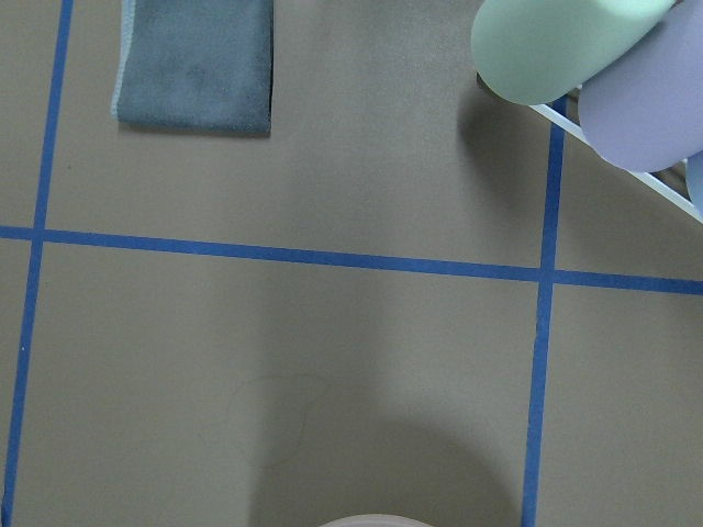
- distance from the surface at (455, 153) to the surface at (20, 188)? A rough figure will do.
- Approximately 350 mm.
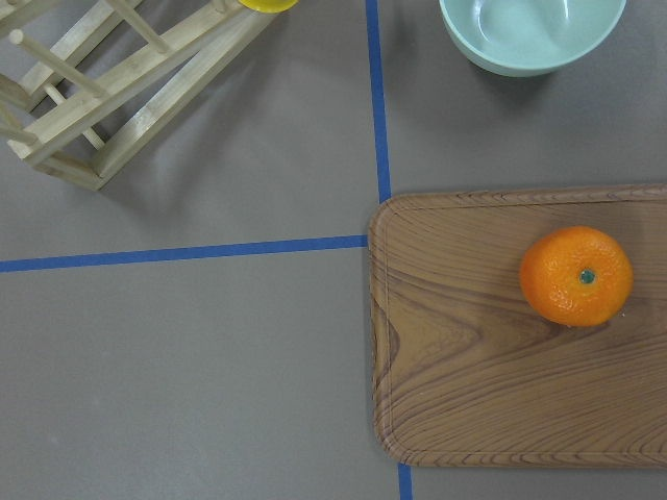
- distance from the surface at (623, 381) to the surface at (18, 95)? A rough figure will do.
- Approximately 551 mm.
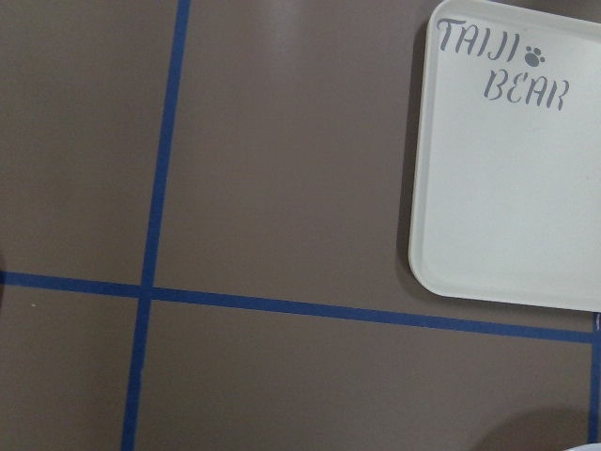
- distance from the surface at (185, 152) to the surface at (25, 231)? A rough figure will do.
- Approximately 139 mm.
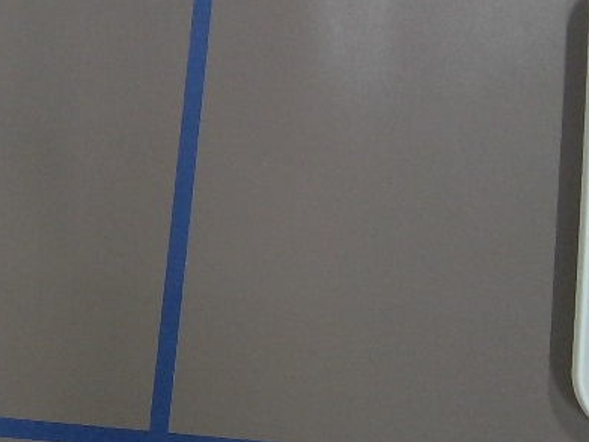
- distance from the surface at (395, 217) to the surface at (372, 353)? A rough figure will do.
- Approximately 74 mm.
